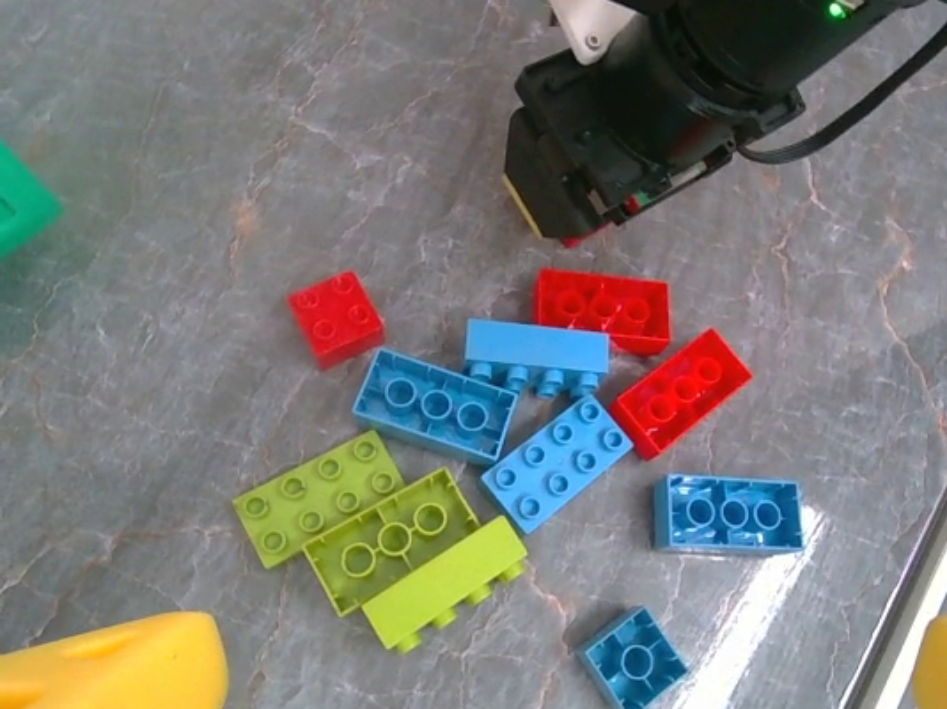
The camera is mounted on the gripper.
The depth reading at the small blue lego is 29cm.
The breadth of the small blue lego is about 3cm.
